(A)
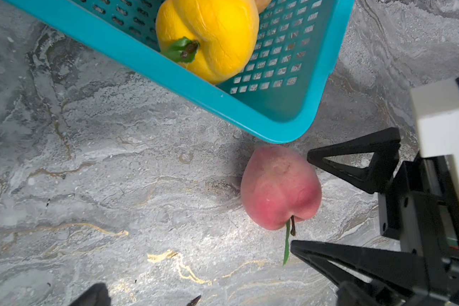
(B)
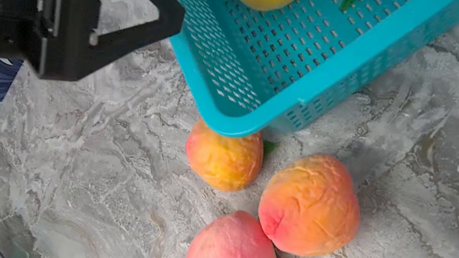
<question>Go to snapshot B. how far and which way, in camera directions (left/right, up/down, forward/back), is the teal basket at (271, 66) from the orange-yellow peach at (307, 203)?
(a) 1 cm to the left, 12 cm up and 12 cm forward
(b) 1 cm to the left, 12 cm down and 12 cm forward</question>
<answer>(a)</answer>
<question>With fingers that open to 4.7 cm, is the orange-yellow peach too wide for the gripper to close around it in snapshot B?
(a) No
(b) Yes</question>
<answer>(b)</answer>
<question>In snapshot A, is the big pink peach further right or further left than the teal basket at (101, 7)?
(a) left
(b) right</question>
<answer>(b)</answer>
